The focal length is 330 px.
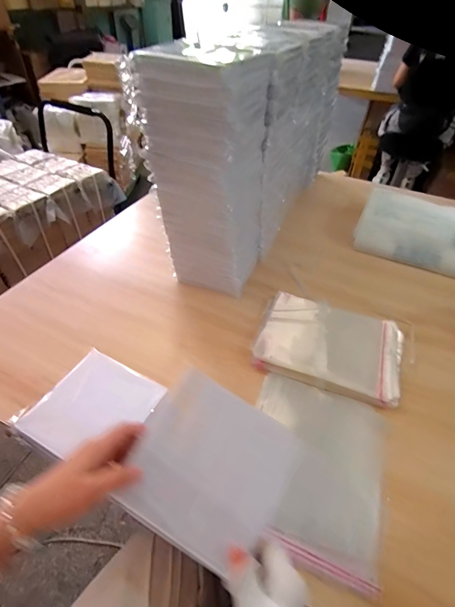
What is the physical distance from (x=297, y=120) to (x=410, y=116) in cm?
150.8

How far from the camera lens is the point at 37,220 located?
1372 millimetres

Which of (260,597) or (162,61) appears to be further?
(162,61)

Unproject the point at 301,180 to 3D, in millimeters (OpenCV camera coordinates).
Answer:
(227, -378, 1016)

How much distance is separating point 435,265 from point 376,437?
1.634 feet

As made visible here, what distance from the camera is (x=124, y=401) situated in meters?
0.51

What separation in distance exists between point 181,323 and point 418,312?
508mm

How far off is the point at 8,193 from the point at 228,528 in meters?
1.53

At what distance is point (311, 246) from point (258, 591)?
28.30 inches

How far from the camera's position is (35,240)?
4.542 feet

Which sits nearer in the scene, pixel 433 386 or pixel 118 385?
pixel 118 385

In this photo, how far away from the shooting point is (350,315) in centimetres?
68.3

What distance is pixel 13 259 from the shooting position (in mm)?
1352

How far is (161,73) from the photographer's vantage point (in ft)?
1.53

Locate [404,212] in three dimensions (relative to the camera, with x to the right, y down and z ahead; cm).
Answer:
(48.9, -25.3, 91.3)

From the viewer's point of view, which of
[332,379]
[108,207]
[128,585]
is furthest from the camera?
[108,207]

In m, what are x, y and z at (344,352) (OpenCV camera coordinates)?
(0.220, 0.092, 0.620)

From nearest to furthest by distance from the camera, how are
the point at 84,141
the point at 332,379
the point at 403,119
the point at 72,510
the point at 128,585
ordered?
the point at 72,510 → the point at 128,585 → the point at 332,379 → the point at 403,119 → the point at 84,141

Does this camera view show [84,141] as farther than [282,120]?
Yes

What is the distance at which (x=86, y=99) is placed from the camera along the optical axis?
2004 millimetres

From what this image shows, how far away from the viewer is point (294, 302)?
28.07 inches

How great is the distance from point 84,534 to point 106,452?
1023mm

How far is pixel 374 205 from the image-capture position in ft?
3.03
